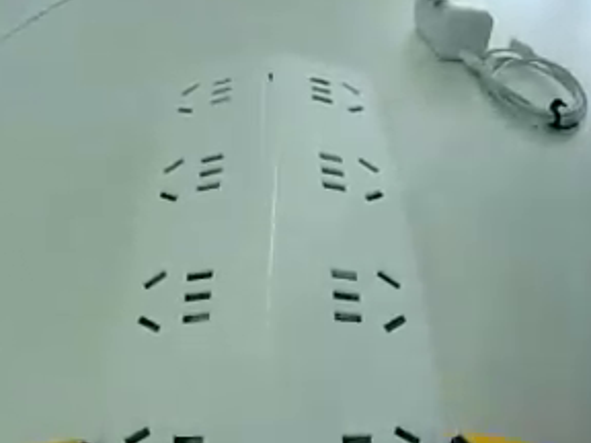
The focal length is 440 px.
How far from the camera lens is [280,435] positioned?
0.291ft

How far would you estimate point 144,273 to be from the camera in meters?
0.114

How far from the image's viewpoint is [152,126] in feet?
0.639

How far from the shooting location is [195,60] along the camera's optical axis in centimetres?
23.0

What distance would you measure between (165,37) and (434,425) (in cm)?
25.3

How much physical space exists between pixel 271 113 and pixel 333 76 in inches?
1.45

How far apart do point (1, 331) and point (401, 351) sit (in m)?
0.137

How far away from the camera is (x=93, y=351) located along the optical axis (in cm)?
12.8

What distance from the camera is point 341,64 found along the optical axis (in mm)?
231

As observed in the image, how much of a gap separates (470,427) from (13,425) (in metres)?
0.149

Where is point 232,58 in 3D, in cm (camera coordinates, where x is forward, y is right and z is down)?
(23.1, -3.4, -9.2)

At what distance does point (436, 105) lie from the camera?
21.4 centimetres

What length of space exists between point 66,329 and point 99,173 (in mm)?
73

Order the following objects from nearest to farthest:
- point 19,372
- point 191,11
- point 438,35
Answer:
point 19,372
point 438,35
point 191,11

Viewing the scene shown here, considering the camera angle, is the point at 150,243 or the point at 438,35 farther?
the point at 438,35

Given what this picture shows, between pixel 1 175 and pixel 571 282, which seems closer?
pixel 571 282

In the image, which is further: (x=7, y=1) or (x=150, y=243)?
(x=7, y=1)

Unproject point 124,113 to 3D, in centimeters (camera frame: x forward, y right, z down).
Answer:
(20.0, -8.4, -5.5)

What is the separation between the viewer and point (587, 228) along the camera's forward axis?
0.170 m

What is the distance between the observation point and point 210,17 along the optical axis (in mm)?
265

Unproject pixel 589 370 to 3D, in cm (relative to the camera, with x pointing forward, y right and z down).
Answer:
(13.0, 11.3, 5.4)

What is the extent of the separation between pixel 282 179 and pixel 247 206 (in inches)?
0.61

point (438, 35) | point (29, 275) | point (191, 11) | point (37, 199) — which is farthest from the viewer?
point (191, 11)
